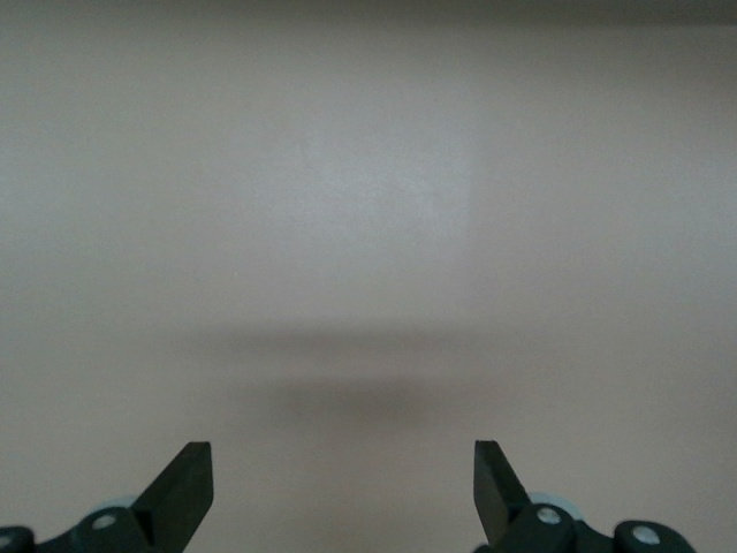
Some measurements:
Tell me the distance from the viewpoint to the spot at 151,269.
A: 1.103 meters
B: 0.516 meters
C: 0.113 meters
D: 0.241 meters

B

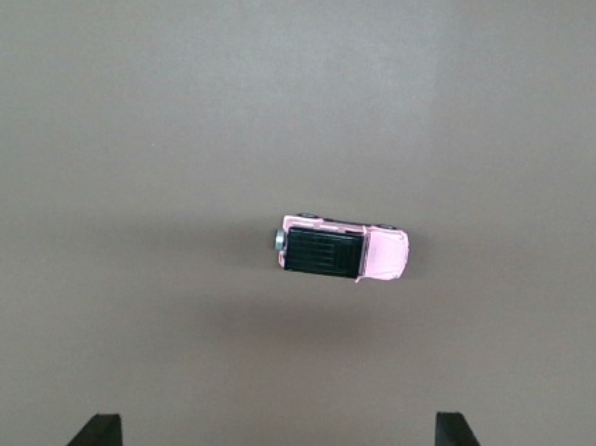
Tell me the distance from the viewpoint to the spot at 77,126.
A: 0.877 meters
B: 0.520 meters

B

